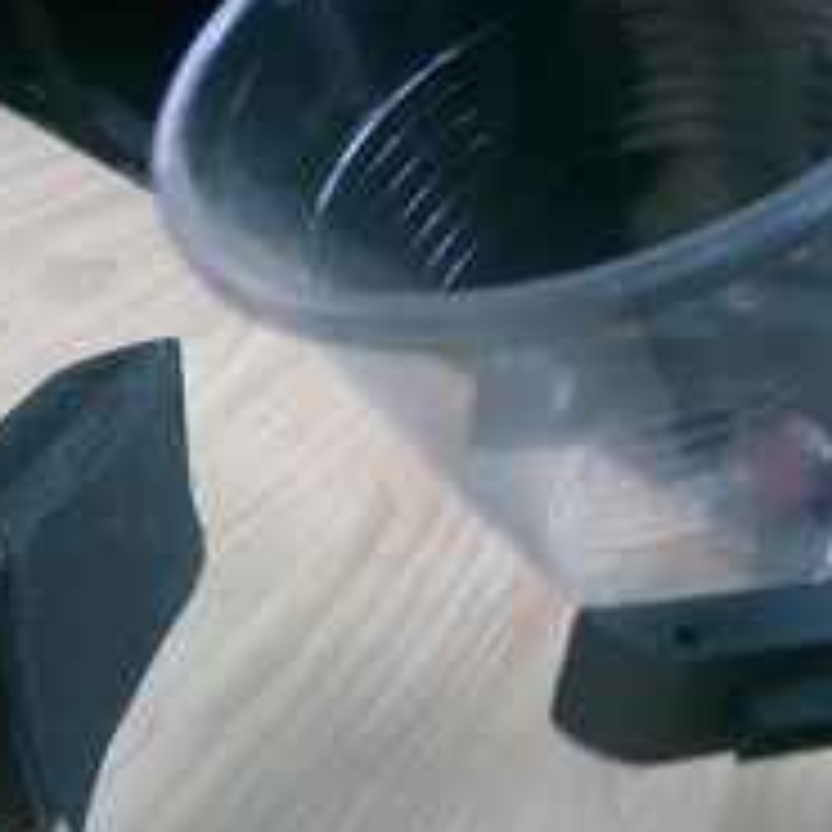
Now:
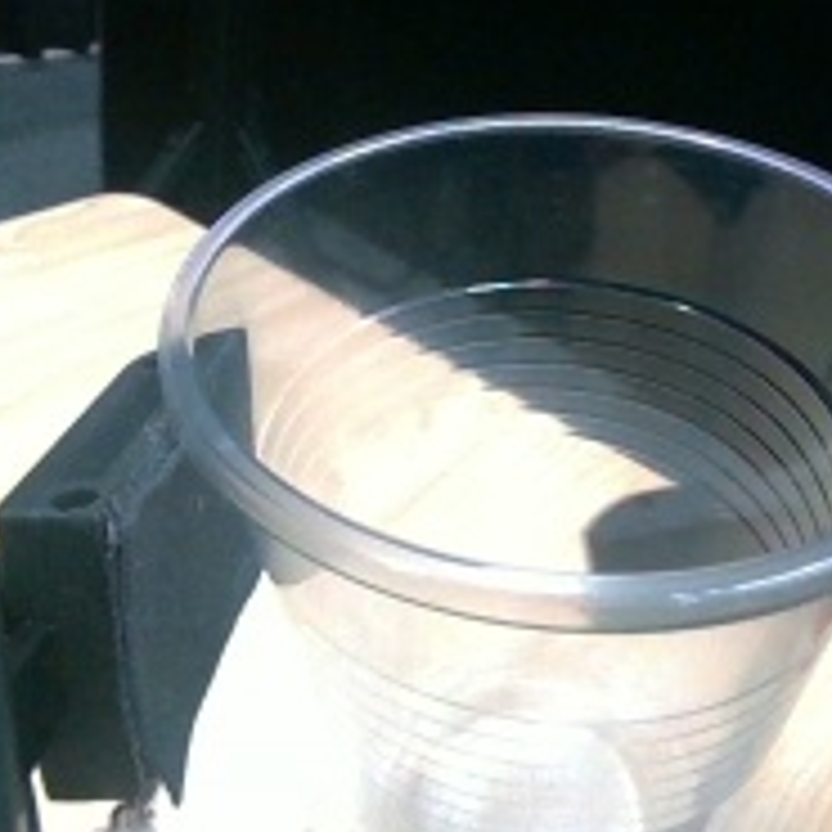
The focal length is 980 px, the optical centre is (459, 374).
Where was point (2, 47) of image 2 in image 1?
out of view
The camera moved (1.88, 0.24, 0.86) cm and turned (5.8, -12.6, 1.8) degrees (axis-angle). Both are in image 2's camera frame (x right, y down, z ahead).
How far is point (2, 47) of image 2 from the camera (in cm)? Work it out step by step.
Match in image 1: out of view, so can't triangulate
Depth by eye ≈ 227.2 cm
